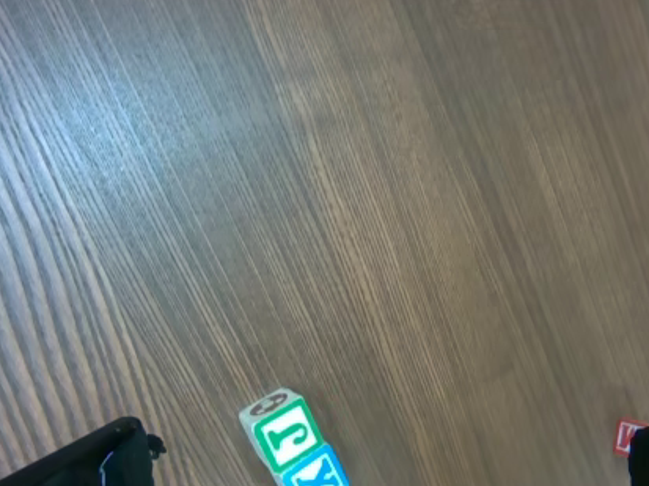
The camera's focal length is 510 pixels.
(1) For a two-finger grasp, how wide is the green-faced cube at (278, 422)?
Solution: 3.2 cm
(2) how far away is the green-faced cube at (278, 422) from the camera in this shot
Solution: 25.8 cm
